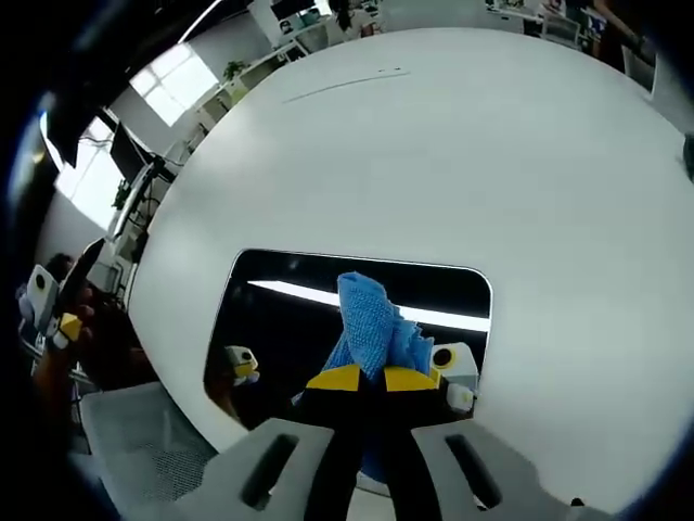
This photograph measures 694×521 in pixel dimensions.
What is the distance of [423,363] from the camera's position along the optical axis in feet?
0.351

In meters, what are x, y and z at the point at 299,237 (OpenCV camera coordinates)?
(-0.054, -0.024, 0.199)

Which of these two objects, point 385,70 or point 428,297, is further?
point 385,70

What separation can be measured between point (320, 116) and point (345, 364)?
341 mm

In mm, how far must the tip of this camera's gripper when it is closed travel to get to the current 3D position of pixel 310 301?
66

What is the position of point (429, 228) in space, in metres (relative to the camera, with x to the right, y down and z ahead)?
(0.050, -0.026, 0.159)

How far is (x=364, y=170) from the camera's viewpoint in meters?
0.207

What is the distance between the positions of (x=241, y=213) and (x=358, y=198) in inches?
6.28

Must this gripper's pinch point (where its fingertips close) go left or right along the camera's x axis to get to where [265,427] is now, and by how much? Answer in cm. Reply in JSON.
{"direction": "left", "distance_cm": 4.0}

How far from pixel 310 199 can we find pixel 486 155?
0.570 feet

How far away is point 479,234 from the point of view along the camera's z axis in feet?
0.473

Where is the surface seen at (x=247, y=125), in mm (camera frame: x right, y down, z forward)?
(-272, -334, 426)

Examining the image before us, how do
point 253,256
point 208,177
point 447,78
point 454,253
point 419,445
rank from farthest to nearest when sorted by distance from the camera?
point 208,177, point 447,78, point 253,256, point 454,253, point 419,445

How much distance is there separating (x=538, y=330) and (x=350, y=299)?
0.387 feet

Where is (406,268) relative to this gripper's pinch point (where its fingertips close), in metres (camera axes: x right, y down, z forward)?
(0.019, -0.052, 0.021)

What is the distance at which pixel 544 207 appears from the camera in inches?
5.19

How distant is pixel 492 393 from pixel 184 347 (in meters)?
0.307

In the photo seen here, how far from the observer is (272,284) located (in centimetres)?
18.2

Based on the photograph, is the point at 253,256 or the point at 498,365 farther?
the point at 253,256

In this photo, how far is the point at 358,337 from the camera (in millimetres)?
106

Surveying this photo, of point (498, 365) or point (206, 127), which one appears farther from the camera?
point (206, 127)

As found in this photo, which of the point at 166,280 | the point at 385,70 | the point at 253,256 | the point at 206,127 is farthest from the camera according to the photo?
the point at 206,127

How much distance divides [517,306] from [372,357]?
9.6 cm

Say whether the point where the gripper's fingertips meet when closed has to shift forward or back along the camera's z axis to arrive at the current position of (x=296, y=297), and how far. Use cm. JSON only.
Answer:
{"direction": "forward", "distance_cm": 4.1}

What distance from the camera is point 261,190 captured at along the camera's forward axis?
25.7 cm

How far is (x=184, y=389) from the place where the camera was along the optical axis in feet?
0.587

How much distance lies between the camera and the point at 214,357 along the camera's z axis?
17.5 centimetres
